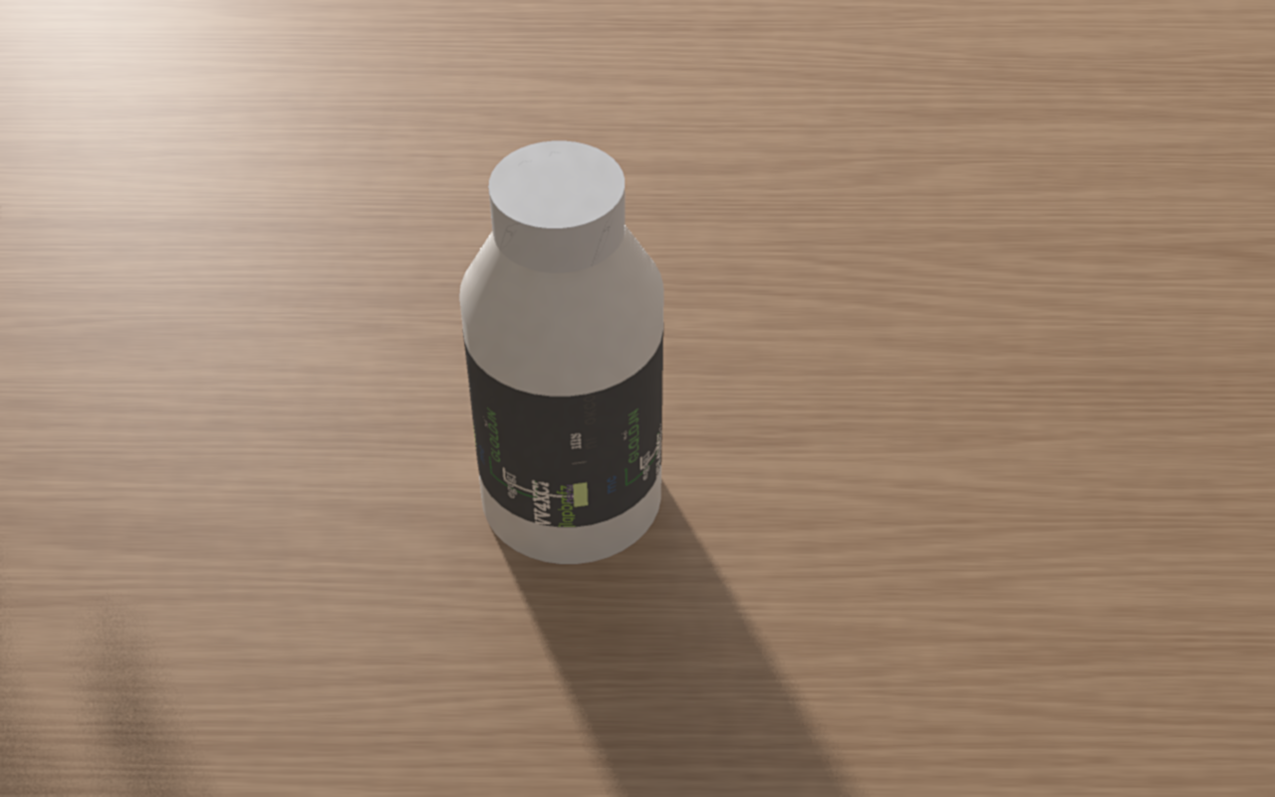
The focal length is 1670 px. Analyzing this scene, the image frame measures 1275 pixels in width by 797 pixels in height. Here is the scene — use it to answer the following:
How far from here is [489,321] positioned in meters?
0.378

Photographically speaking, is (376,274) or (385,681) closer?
(385,681)

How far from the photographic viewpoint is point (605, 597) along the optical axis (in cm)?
42.1

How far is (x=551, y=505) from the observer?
1.350ft

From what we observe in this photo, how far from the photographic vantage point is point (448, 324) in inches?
19.23

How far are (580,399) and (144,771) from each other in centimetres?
13.3

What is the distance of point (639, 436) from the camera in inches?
15.95

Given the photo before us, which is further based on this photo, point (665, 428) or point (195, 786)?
point (665, 428)

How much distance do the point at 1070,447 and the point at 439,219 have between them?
0.204 metres

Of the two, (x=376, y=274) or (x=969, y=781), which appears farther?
(x=376, y=274)

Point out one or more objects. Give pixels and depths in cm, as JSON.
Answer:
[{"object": "bottle", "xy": [565, 359], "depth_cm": 37.4}]

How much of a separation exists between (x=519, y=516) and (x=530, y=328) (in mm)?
65

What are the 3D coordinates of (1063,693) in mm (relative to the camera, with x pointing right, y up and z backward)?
(103, -71, -401)

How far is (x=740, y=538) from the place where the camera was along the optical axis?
1.424 feet

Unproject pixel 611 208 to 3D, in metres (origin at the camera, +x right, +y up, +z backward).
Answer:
(-0.006, 0.041, -0.361)

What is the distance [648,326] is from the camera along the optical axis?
0.382 metres

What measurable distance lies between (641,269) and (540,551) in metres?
0.086

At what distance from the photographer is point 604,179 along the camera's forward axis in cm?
36.8
